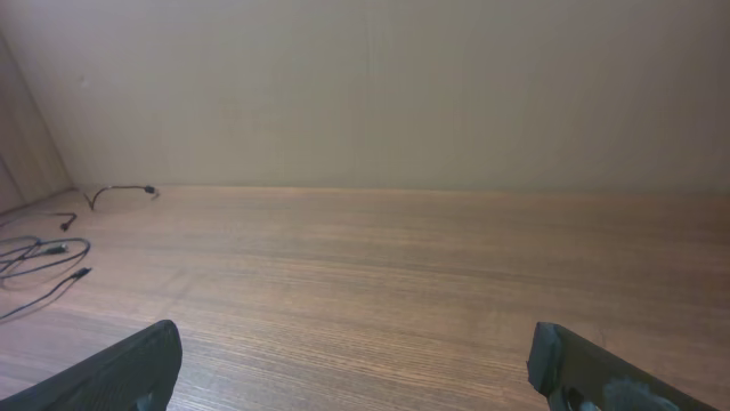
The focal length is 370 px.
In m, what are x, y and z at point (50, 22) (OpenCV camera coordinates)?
(-0.634, -0.372, 0.748)

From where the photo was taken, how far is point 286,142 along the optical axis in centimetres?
69.7

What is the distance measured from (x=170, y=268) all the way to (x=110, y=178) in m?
0.552

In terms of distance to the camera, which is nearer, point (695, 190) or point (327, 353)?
point (327, 353)

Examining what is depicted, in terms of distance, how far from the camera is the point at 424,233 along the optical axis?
50.7cm

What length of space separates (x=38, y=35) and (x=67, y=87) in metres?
0.107

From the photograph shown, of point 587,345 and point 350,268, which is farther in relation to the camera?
point 350,268

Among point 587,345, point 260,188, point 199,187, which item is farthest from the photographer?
point 199,187

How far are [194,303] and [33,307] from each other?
0.218 meters

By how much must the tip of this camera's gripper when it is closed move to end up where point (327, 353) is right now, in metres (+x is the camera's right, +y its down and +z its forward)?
(-0.030, 0.100, 0.240)

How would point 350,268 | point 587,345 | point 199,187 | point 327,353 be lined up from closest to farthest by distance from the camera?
point 587,345 → point 327,353 → point 350,268 → point 199,187

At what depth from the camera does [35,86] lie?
840mm

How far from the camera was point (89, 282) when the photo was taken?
494 millimetres

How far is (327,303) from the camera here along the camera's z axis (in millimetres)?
398

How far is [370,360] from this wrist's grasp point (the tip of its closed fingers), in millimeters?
249

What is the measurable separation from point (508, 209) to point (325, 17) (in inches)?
15.97

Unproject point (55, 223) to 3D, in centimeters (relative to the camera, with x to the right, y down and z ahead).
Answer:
(-58.9, 3.6, 70.5)

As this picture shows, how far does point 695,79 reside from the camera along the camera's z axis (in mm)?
467

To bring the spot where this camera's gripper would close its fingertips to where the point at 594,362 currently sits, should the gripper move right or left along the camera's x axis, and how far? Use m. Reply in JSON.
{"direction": "right", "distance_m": 0.046}

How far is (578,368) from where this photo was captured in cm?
7.7

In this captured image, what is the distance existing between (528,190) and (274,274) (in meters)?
0.410

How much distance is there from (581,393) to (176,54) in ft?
2.609

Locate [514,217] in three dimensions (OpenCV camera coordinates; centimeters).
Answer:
(21.5, 1.8, 51.6)

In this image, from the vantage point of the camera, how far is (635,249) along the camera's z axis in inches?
16.35

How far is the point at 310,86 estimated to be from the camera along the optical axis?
24.99 inches

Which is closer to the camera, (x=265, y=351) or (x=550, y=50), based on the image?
(x=265, y=351)

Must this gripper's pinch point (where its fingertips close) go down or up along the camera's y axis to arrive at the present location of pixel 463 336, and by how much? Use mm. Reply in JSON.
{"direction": "down", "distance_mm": 84}
